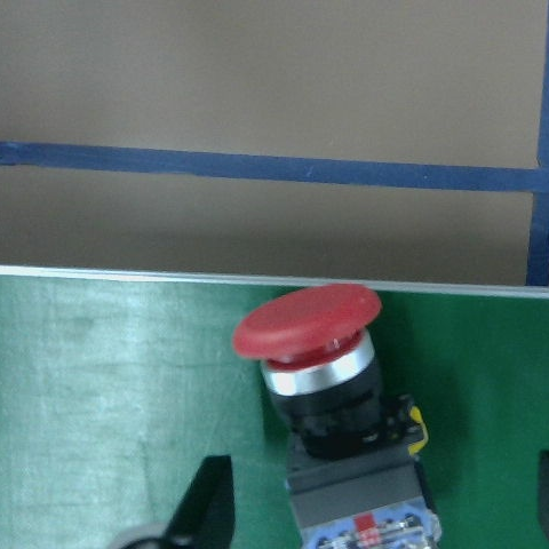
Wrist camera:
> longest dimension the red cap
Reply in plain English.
Roughly 4.0 cm.
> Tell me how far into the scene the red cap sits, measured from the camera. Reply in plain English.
It's roughly 13.3 cm from the lens.
